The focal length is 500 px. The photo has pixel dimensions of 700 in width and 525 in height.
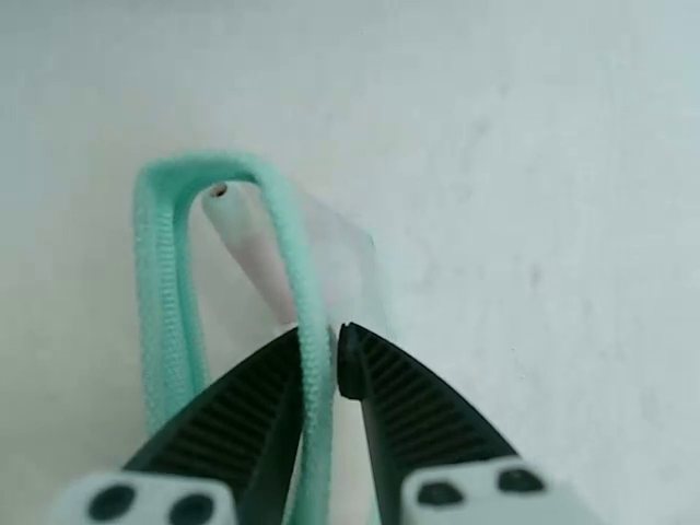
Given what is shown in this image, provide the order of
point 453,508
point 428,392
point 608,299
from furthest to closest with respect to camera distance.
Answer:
point 608,299 → point 428,392 → point 453,508

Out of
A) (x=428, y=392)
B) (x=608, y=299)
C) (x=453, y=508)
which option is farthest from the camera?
(x=608, y=299)

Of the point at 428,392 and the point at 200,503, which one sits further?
the point at 428,392

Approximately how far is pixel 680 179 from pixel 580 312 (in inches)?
3.68

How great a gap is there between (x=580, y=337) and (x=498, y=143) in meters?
0.117

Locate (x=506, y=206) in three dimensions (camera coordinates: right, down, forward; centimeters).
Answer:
(9.3, -2.8, 28.3)

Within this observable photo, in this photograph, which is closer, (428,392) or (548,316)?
(428,392)

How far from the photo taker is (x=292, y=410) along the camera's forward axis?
10.6cm

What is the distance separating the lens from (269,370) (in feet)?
0.362

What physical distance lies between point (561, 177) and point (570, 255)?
0.146 ft

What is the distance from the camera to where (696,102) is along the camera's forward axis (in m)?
0.280

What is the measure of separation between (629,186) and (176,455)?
0.279 meters

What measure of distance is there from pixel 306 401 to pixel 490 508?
0.170ft

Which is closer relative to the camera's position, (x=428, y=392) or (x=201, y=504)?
(x=201, y=504)

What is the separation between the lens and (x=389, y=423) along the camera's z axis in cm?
9.4

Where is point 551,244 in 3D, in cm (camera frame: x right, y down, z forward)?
(11.6, -0.6, 27.8)

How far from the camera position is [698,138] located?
27.7 cm

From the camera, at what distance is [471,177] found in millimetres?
287

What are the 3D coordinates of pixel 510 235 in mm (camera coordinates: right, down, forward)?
(94, -11, 281)

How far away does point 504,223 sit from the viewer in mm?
282

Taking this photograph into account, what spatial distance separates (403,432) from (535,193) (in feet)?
0.736

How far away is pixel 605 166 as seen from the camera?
0.280m

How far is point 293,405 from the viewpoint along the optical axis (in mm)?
107
